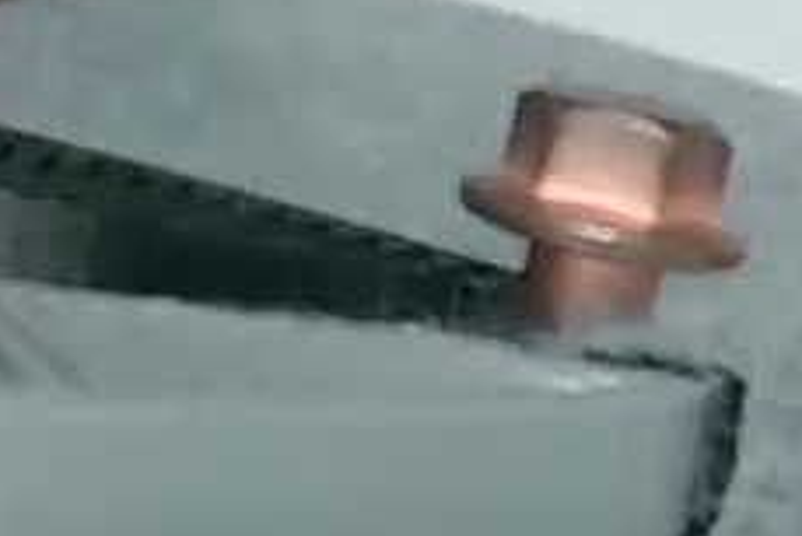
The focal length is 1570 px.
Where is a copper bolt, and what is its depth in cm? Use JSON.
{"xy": [611, 180], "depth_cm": 12.2}
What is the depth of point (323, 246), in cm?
13.7
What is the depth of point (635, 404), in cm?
10.4
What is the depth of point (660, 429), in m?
0.107
